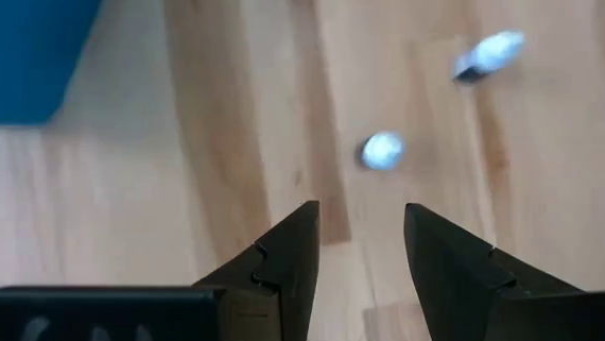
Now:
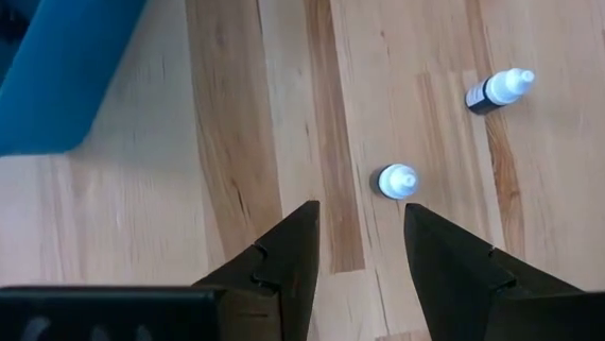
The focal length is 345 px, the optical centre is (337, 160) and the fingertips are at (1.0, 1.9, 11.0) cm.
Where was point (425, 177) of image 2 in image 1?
[410, 148]
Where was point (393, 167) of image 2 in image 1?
[377, 136]
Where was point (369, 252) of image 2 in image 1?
[356, 224]
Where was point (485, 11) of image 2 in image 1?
out of view
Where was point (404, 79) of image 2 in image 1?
[391, 46]
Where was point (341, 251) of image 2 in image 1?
[328, 225]
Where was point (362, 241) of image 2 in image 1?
[348, 213]
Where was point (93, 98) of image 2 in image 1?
[66, 63]
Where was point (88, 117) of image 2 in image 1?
[61, 84]
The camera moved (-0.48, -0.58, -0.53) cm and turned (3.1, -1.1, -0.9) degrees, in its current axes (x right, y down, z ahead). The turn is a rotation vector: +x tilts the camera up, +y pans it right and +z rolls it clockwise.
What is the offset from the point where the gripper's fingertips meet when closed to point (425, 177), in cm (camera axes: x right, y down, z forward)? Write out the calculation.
In image 1: (410, 148)
Lens distortion: small
With the camera's turn undone = (410, 148) rotated by (-3.1, 1.1, 0.9) degrees = (417, 168)
Parallax in y = 168 − 177 = -9 px, too small to triangulate
Estimated depth ≈ 20.8 cm
Right of the camera = (x − centre x) × depth / focal length = (425 − 337) × 20.8 / 345 = 5.3 cm
Down from the camera = (y − centre y) × depth / focal length = (177 − 160) × 20.8 / 345 = 1.0 cm
Offset = (right, down, depth) − fingertips = (5.3, 1.0, 20.8) − (1.0, 1.9, 11.0) = (4.3, -0.9, 9.8) cm
If I closed now, would that point be between the fingertips? no
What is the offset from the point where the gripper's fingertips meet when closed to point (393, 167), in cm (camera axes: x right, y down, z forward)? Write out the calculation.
In image 1: (377, 136)
Lens distortion: small
With the camera's turn undone = (377, 136) rotated by (-3.1, 1.1, 0.9) degrees = (384, 155)
Parallax in y = 155 − 167 = -12 px
Pixels from centre = 155 − 160 = -5 px
Depth = (focal length × move down − pixels from centre × move ahead) / parallax = (345 × (-0.58) − (-5) × (-0.53)) / (-12) = (-200.1 − 2.65) / (-12) = -202.75 / (-12) = 16.9 cm
Right of the camera = (x − centre x) × depth / focal length = (393 − 337) × 16.9 / 345 = 2.7 cm
Down from the camera = (y − centre y) × depth / focal length = (167 − 160) × 16.9 / 345 = 0.3 cm
Offset = (right, down, depth) − fingertips = (2.7, 0.3, 16.9) − (1.0, 1.9, 11.0) = (1.7, -1.6, 5.9) cm
If I closed now, would that point be between the fingertips? no
